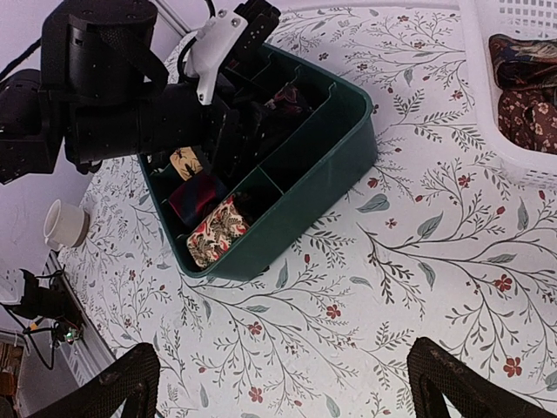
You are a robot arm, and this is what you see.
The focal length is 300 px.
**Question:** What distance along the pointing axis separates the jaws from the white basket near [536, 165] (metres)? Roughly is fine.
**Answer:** Approximately 0.07 m

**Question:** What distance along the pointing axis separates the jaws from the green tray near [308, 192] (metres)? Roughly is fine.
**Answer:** Approximately 0.18 m

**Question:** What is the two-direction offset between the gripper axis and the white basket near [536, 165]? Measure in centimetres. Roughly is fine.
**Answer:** Right 16 cm, up 5 cm

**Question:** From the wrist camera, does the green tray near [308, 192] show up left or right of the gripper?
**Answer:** Right

